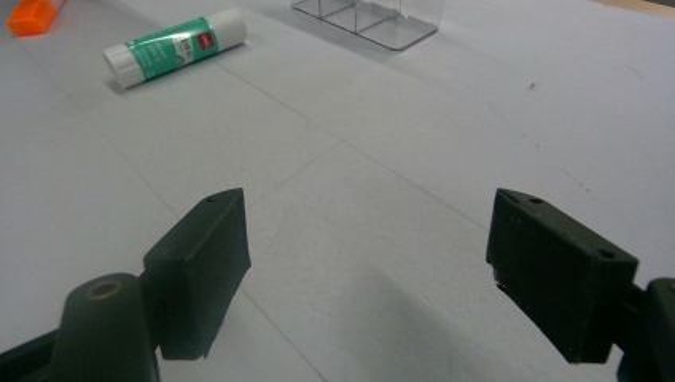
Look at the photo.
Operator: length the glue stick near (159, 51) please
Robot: 9.6 centimeters
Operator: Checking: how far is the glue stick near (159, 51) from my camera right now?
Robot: 23.0 centimeters
